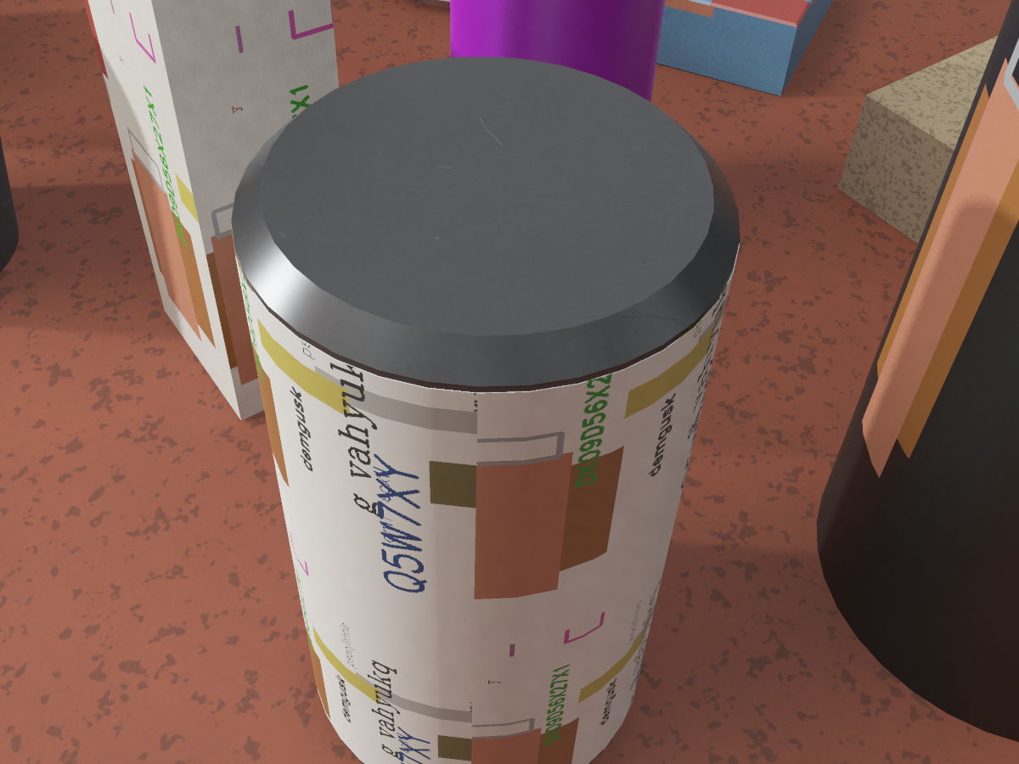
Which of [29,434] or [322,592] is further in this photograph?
[29,434]

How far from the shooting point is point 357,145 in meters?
0.150

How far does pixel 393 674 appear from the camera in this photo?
0.179 metres

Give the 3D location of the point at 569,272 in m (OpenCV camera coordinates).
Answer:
(0.007, -0.013, 0.134)

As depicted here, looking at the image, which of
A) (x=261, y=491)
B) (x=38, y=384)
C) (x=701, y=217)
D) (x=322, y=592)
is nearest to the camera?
(x=701, y=217)

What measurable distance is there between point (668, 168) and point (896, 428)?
0.289ft

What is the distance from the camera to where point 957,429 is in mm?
192

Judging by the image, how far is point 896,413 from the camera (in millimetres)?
210

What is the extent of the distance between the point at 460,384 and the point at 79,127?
27.7cm

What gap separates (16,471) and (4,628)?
4.2 cm

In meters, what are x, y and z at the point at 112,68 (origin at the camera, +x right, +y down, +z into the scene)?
(-0.084, -0.066, 0.239)

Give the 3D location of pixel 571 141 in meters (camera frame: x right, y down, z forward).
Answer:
(0.008, -0.032, 0.152)

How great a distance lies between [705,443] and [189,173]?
13.5 cm

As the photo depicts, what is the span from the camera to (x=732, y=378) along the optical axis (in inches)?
11.49

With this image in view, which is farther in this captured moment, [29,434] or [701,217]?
[29,434]

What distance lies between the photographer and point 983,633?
0.210 metres

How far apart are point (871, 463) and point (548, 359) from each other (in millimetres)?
117

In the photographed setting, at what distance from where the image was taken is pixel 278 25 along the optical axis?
0.698 ft

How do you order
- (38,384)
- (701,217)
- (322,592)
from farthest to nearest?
(38,384) → (322,592) → (701,217)

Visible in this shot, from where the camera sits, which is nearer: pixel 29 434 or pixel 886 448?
pixel 886 448

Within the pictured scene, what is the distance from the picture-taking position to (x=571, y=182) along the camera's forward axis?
0.146 m

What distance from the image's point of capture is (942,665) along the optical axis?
0.222m

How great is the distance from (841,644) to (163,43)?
17.9 cm
